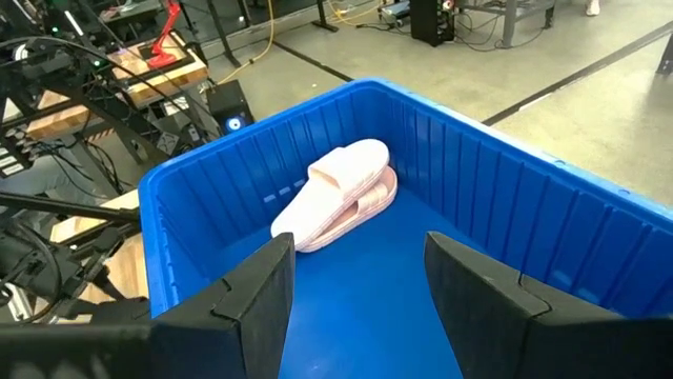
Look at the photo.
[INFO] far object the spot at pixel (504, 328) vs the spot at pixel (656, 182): The spot at pixel (656, 182).
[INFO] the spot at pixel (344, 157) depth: 0.62m.
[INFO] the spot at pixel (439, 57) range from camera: 3.52m.
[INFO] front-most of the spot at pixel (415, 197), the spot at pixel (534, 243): The spot at pixel (534, 243).
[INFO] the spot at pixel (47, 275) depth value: 0.43m.
